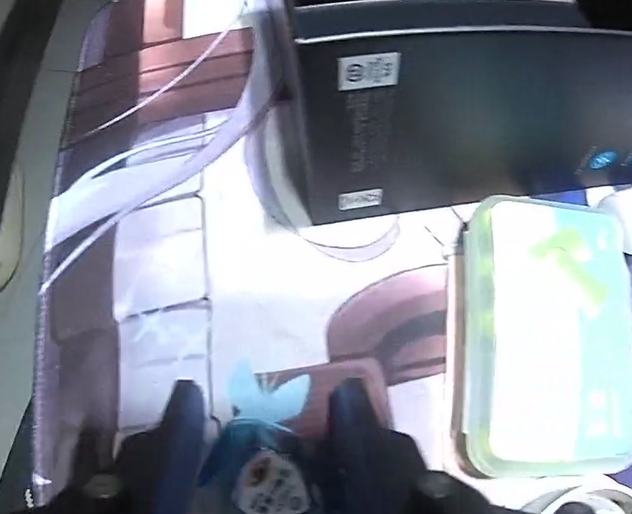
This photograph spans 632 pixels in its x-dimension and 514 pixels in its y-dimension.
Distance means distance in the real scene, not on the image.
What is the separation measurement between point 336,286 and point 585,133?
3.52 inches

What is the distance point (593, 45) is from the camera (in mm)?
92

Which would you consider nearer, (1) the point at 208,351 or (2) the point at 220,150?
(1) the point at 208,351

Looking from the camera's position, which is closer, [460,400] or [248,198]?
[460,400]

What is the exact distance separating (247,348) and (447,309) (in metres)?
0.060

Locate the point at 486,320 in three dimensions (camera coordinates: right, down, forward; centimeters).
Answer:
(4.6, 1.7, 12.4)

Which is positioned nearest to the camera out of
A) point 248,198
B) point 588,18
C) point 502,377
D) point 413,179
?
point 502,377

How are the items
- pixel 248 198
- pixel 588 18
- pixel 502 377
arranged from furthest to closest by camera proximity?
pixel 588 18
pixel 248 198
pixel 502 377

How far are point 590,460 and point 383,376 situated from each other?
0.063m

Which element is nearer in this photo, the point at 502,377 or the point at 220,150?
the point at 502,377

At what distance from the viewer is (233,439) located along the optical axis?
12.4cm

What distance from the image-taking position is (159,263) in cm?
14.8

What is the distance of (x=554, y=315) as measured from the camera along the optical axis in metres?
0.119

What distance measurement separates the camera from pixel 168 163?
0.166 metres

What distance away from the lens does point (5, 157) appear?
0.181 m

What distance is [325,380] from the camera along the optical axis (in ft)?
0.431

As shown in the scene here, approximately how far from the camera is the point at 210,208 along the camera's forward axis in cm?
15.7

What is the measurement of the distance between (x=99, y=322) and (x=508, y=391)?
0.122 metres

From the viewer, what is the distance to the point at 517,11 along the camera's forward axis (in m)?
0.194

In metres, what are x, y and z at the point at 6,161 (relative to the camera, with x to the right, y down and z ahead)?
(-0.136, -0.044, 0.179)

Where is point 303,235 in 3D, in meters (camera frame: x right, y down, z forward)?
(-0.004, -0.007, 0.151)

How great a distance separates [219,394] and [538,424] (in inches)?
3.42

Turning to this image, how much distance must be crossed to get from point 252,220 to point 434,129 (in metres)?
0.066
